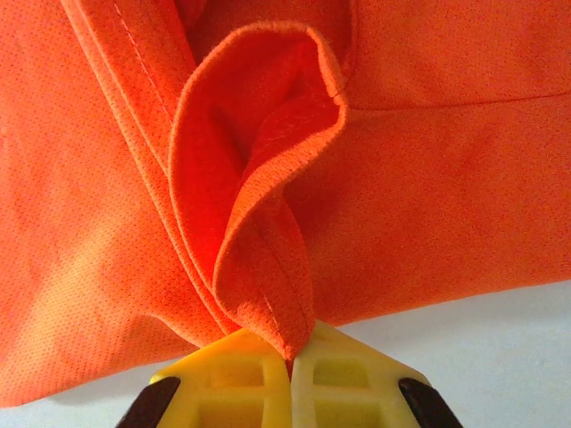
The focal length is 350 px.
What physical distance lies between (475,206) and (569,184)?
0.114 ft

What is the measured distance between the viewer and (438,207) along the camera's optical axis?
0.126 meters

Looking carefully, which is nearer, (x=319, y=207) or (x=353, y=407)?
(x=353, y=407)

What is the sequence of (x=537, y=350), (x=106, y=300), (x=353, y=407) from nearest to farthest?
(x=353, y=407), (x=106, y=300), (x=537, y=350)

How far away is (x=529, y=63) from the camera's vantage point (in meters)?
0.122

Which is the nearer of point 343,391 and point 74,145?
point 343,391

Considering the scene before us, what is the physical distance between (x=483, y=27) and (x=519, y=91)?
0.086 ft

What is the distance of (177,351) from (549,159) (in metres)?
0.150

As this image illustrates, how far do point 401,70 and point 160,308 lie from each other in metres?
0.112

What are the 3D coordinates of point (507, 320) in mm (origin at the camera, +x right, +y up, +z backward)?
(89, -42, -138)

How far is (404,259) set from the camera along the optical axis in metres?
0.127

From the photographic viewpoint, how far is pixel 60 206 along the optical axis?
0.394 ft

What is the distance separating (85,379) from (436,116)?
0.156 meters

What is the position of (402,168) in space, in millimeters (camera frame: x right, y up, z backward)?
(43, 16, -126)

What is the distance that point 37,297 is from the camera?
0.122m

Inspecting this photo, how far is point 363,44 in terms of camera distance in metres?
0.118

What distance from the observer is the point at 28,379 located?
122 millimetres

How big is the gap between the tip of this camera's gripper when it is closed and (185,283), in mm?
37

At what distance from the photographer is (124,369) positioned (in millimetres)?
123

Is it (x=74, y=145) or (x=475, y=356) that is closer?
(x=74, y=145)

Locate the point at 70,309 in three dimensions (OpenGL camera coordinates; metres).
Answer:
(-0.071, -0.032, -0.115)

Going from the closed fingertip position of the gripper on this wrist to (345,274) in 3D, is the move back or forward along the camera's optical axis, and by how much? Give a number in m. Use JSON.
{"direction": "forward", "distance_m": 0.031}

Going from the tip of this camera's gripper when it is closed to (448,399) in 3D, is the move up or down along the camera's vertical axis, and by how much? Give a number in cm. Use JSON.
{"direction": "down", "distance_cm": 4.1}

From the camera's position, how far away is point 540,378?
0.139m

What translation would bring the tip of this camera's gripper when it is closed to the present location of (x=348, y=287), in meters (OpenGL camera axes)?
(0.022, 0.007, -0.032)

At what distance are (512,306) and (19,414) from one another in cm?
20.8

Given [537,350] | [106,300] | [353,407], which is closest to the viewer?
[353,407]
